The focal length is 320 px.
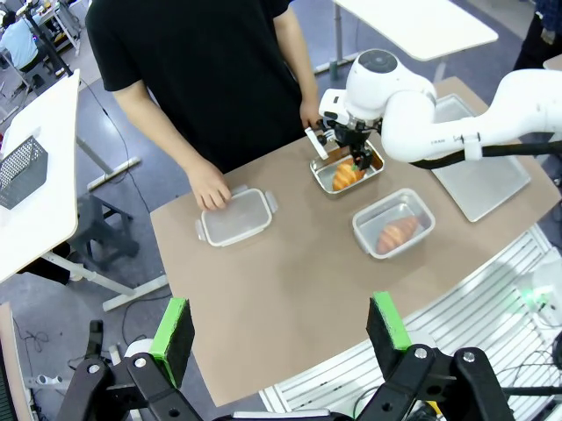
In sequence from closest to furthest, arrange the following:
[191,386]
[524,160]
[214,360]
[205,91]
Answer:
[214,360] → [205,91] → [524,160] → [191,386]

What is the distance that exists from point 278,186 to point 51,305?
207.6cm

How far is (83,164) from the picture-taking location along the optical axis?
235.2 cm

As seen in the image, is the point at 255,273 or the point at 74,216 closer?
the point at 255,273

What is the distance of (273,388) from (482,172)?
2.877ft

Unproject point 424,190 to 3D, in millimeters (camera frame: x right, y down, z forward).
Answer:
(401, -69, 828)

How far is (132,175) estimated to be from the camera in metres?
2.180

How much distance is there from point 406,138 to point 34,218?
1.337m

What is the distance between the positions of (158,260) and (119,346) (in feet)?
1.994

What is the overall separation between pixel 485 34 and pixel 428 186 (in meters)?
1.003

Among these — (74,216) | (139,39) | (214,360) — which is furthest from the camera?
(74,216)

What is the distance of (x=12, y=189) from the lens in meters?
1.038

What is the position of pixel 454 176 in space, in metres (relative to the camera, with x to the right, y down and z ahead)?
(0.505, -0.113, 0.830)

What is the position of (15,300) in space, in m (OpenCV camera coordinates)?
(-2.209, 0.708, 1.915)

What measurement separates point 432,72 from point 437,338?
7.289 feet

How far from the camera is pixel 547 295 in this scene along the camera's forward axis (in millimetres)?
691

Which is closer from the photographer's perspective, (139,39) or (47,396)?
(139,39)

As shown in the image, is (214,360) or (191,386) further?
(191,386)

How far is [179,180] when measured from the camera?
2.090 metres

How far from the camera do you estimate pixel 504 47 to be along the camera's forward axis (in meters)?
2.285

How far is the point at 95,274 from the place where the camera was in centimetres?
142.0

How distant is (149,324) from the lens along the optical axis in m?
1.715

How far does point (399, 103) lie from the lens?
51.7 cm
